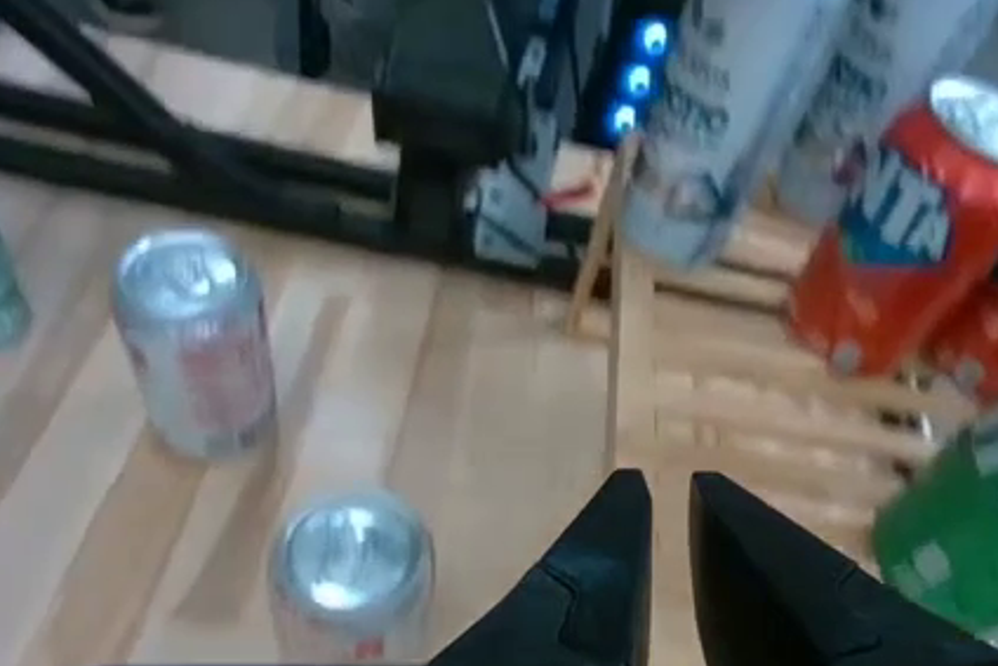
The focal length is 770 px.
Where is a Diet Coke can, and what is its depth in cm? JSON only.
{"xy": [189, 311], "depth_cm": 34.2}
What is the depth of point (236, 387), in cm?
38.2
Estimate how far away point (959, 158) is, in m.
0.27
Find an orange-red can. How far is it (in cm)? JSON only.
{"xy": [954, 182], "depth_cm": 27.2}
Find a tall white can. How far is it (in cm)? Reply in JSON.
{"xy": [766, 8], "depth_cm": 24.0}
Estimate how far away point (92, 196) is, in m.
0.52
